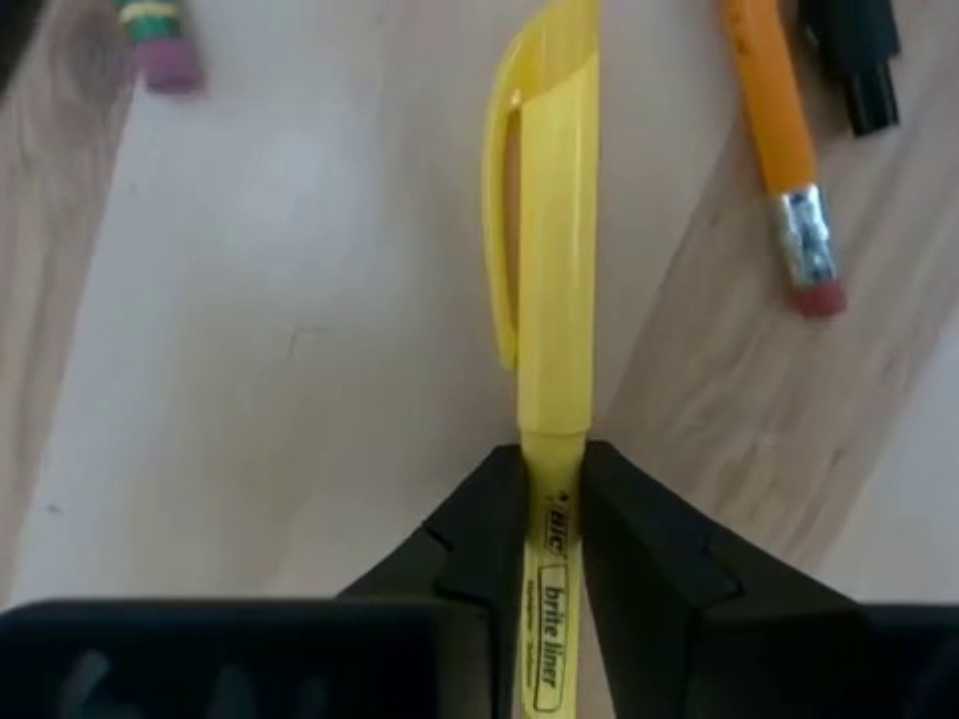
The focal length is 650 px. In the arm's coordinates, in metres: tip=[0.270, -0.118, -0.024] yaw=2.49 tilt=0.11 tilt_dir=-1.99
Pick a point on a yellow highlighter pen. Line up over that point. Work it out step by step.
Yellow highlighter pen: at (548, 260)
Spot straight below the gripper: (555, 479)
Offset right in the picture ≈ -0.003 m
Offset up in the picture ≈ 0.038 m
Picture right, in the arm's axes = (cos(yaw), sin(yaw)) = (cos(2.49), sin(2.49)) = (-0.795, 0.606)
Picture up, in the arm's axes = (-sin(yaw), cos(yaw)) = (-0.606, -0.795)
Move = offset right · picture right + offset up · picture up = -0.003 · (-0.795, 0.606) + 0.038 · (-0.606, -0.795) = (-0.021, -0.032) m
Target = tip + move = (0.270, -0.118) + (-0.021, -0.032) = (0.249, -0.150) m
Distance to move = √((-0.021)² + (-0.032)²) = 0.038 m
Lined up before moving (within 0.02 m)? 0.038 ≥ 0.02, so no
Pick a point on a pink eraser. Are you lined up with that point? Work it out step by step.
Pink eraser: at (820, 300)
Spot straight below the gripper: (555, 479)
Offset right in the picture ≈ 0.034 m
Offset up in the picture ≈ 0.032 m
Picture right, in the arm's axes = (cos(yaw), sin(yaw)) = (cos(2.49), sin(2.49)) = (-0.795, 0.606)
Picture up, in the arm's axes = (-sin(yaw), cos(yaw)) = (-0.606, -0.795)
Move = offset right · picture right + offset up · picture up = 0.034 · (-0.795, 0.606) + 0.032 · (-0.606, -0.795) = (-0.046, -0.005) m
Target = tip + move = (0.270, -0.118) + (-0.046, -0.005) = (0.224, -0.123) m
Distance to move = √((-0.046)² + (-0.005)²) = 0.046 m
Lined up (within 0.02 m)? 0.046 ≥ 0.02, so no
